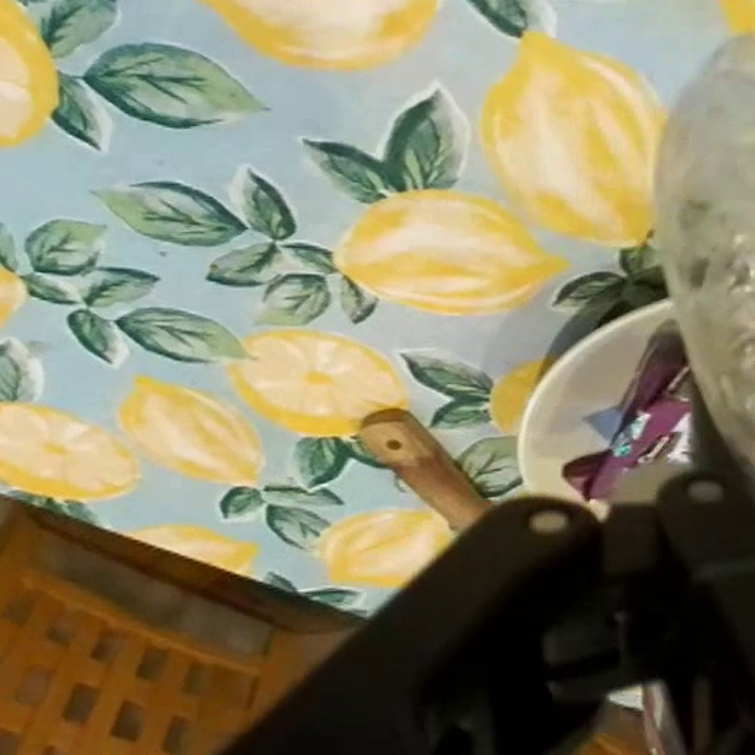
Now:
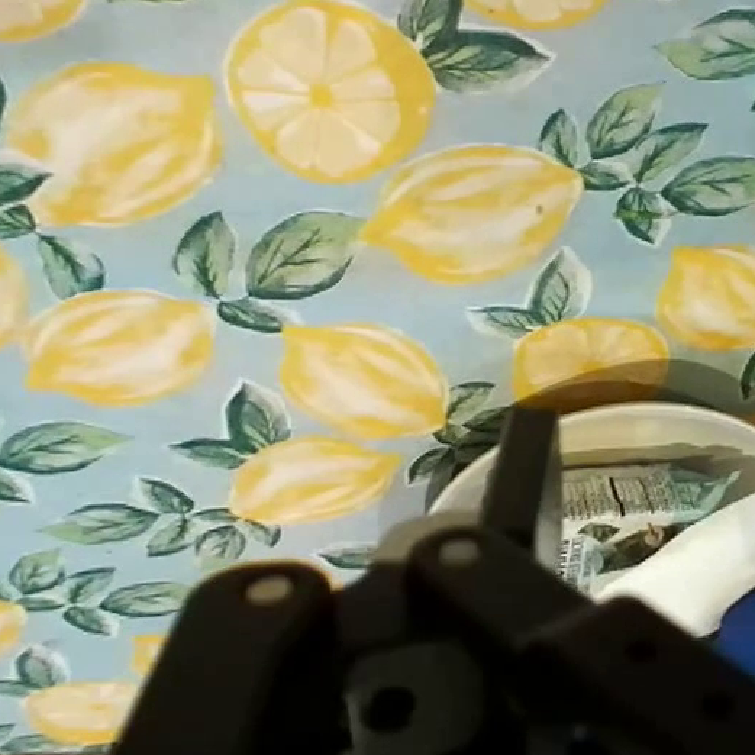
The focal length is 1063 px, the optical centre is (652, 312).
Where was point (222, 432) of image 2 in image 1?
[377, 148]
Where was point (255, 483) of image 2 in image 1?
[380, 232]
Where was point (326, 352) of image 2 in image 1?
[556, 90]
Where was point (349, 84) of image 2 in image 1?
out of view
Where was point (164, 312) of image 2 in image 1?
out of view
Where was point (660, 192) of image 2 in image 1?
out of view
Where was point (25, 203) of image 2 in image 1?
out of view
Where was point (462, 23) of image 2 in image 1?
out of view
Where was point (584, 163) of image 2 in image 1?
out of view
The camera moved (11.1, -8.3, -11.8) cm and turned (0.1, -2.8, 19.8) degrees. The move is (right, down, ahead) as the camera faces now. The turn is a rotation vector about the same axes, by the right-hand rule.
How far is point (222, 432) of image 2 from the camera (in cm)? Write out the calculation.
In image 1: (377, 148)
Lens distortion: small
Without the rotation = (377, 148) rotated by (-0.1, 2.8, -19.8) degrees = (393, 245)
Shift in y = 245 - 432 = -187 px
Pixels from centre = 245 - 312 = -67 px
Depth = (focal length × move down - pixels from centre × move ahead) / shift = (1063 × (-8.3) - (-67) × (-11.8)) / (-187) = (-8822.9 - 790.6) / (-187) = -9613.5 / (-187) = 51.4 cm
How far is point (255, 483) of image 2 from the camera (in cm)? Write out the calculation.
In image 1: (380, 232)
Lens distortion: small
Without the rotation = (380, 232) rotated by (-0.1, 2.8, -19.8) degrees = (423, 322)
Shift in x = 423 - 255 = 168 px
Pixels from centre = 423 - 652 = -229 px
Depth = (focal length × move right - pixels from centre × move ahead) / shift = (1063 × 11.1 - (-229) × (-11.8)) / 168 = (11799.3 - 2702.2) / 168 = 9097.1 / 168 = 54.1 cm
